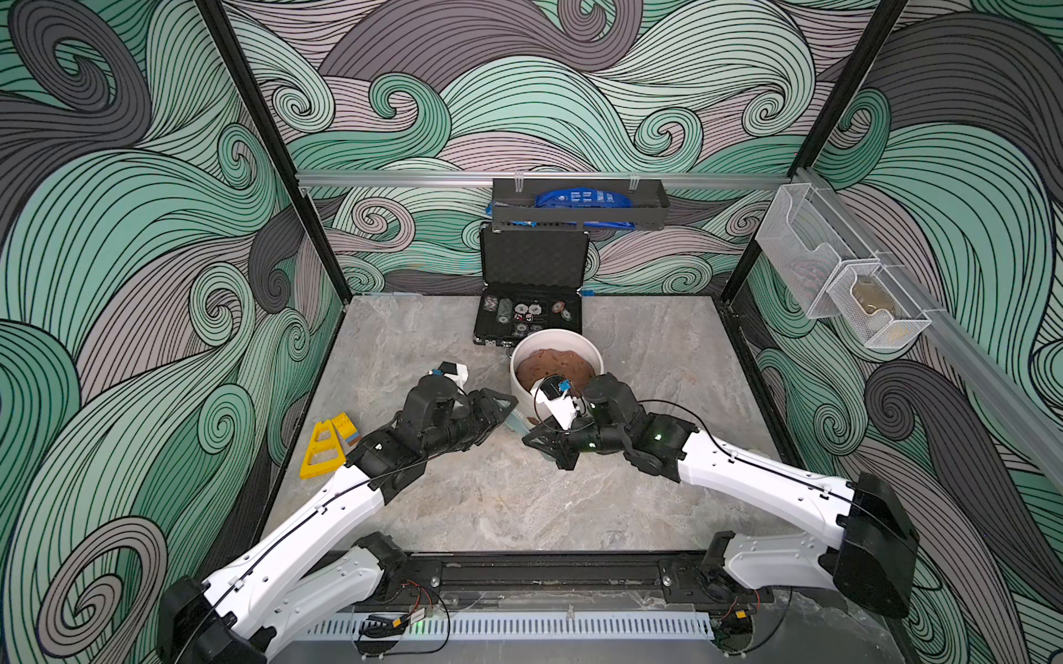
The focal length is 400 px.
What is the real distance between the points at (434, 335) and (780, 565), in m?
0.892
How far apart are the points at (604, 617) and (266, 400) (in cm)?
81.9
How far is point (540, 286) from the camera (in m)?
1.194
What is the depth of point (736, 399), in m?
1.007
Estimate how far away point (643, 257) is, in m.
1.182
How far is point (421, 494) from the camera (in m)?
0.857
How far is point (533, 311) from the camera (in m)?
1.182
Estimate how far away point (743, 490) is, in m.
0.491
